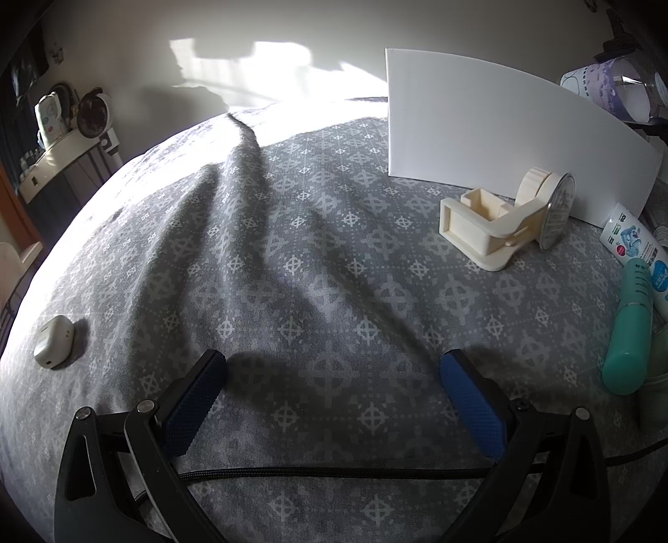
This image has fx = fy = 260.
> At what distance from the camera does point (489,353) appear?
About 102 millimetres.
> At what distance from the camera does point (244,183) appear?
About 209 millimetres.
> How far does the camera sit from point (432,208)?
About 176 millimetres.
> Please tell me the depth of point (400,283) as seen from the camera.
About 134 millimetres.
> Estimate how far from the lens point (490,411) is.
About 62 millimetres.
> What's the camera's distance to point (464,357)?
About 91 millimetres.
